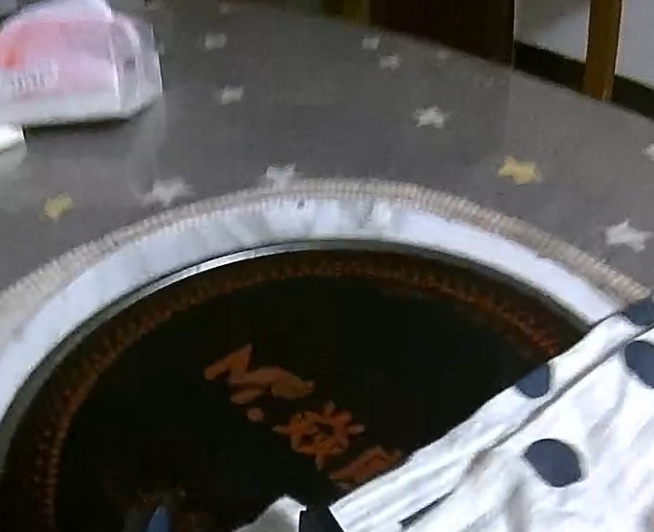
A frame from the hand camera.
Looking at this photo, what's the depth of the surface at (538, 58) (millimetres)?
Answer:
It's about 2294 millimetres away.
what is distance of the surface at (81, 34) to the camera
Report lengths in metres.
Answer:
Its depth is about 0.401 metres.
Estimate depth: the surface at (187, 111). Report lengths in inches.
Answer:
Depth: 17.8 inches.
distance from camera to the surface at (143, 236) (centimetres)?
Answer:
The depth is 32.6 centimetres.
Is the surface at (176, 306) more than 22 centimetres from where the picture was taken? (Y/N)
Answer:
Y.
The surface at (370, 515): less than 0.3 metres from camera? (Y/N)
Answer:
Y.
